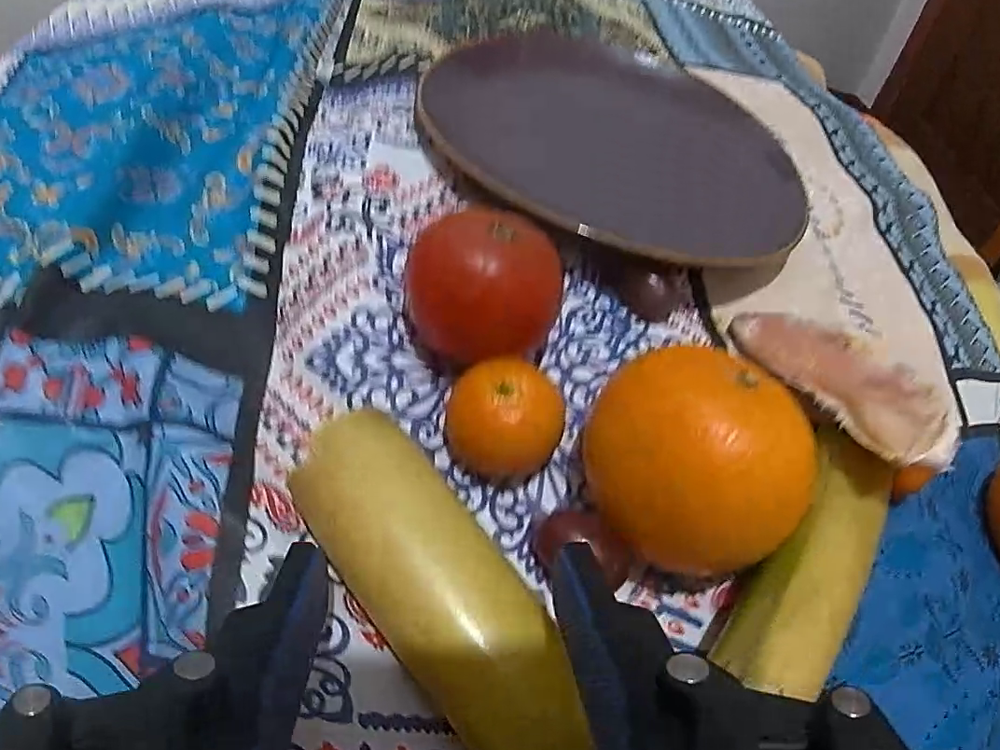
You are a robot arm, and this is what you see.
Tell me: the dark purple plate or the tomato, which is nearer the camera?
The tomato is nearer.
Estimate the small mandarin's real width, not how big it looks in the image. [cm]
roughly 3.3 cm
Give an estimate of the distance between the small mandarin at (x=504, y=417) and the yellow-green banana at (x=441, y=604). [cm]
~5.6 cm
